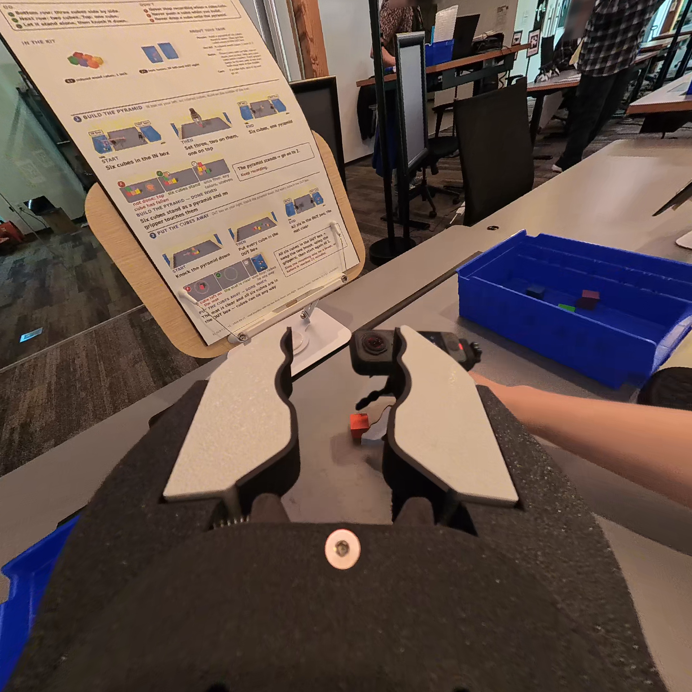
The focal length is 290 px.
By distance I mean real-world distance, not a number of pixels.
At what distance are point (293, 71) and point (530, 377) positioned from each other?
16.428 ft

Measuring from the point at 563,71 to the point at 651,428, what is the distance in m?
5.209

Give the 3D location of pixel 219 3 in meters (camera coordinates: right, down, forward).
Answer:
(-0.171, -0.461, 0.391)

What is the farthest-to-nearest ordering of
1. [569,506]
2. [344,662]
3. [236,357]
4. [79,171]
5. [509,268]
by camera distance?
[79,171], [509,268], [236,357], [569,506], [344,662]

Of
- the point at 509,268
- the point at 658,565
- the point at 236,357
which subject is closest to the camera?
the point at 236,357

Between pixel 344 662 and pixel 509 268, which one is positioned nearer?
pixel 344 662

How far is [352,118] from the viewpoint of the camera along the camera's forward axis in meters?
4.574

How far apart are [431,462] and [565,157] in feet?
13.316

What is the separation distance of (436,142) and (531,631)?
3236 millimetres

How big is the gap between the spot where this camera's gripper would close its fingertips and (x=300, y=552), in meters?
0.105

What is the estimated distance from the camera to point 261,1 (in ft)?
10.944

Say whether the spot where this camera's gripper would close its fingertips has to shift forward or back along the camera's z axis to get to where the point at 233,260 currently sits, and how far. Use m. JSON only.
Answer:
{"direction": "forward", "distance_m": 0.255}

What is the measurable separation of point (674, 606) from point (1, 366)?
3.341 meters

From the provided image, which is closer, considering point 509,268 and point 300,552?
point 300,552

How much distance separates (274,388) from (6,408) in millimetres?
2624

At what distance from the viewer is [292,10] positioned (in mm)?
2192

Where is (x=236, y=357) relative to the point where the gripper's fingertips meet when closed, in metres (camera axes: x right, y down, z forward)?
(-0.038, 0.012, -0.042)

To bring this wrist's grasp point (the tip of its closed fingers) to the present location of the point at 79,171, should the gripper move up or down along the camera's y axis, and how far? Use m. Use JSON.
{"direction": "up", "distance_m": 2.828}

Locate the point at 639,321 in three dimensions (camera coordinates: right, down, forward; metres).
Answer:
(0.498, -0.042, 0.493)

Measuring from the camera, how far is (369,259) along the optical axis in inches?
93.16

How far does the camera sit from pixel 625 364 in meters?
0.374

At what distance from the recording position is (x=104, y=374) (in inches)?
71.81

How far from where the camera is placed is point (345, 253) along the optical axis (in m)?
0.492

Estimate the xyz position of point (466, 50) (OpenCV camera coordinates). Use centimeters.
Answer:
(90.1, -221.2, 217.7)

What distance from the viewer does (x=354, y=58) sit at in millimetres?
4181

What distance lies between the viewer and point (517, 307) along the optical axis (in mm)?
457

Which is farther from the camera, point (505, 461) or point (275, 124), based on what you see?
point (275, 124)
